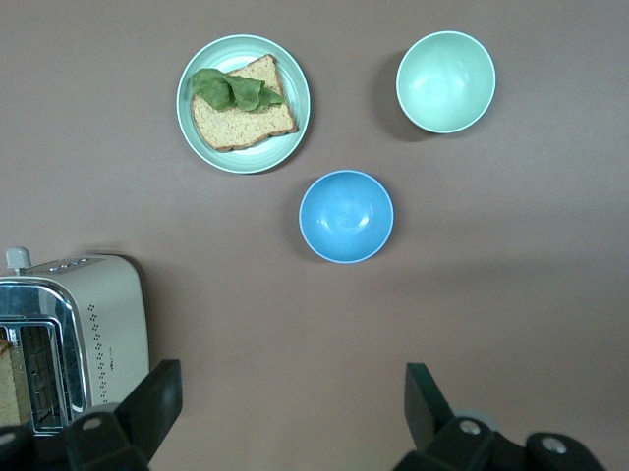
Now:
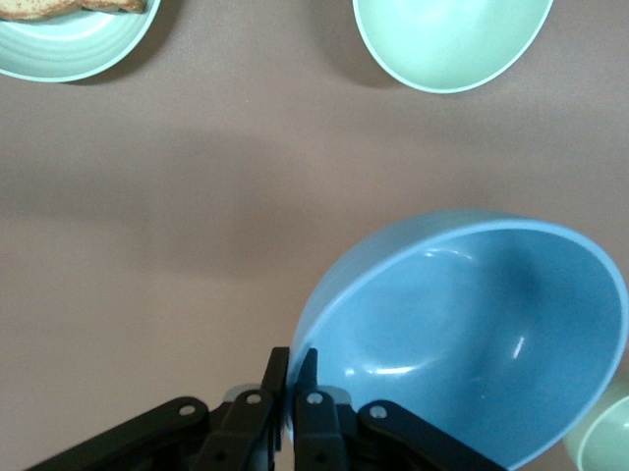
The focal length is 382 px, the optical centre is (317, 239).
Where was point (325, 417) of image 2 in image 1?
on the gripper
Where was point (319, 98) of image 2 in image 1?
[389, 154]
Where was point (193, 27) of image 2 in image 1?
[319, 134]
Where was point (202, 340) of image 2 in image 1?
[341, 322]
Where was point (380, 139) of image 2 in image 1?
[427, 168]
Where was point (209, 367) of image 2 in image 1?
[347, 343]
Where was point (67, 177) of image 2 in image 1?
[257, 224]
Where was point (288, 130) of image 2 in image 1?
[375, 174]
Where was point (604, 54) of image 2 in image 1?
[541, 96]
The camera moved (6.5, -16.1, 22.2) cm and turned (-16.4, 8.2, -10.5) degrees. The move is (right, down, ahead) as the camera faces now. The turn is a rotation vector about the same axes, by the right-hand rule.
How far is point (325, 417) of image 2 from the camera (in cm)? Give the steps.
Match in image 1: it moves with the camera, so can't triangulate
Depth by eye ~ 10.8 cm
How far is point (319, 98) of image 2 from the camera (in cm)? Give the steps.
Match in image 1: (389, 154)
Lens distortion: small
With the camera's turn undone = (389, 154) rotated by (16.4, -8.2, 10.5) degrees = (364, 43)
Shift in y = 43 - 98 = -55 px
Pixels from centre = 43 - 239 = -196 px
Depth = (focal length * move down - pixels from centre * move ahead) / shift = (382 * (-16.1) - (-196) * 22.2) / (-55) = (-6150.2 - (-4351.2)) / (-55) = -1799 / (-55) = 32.7 cm
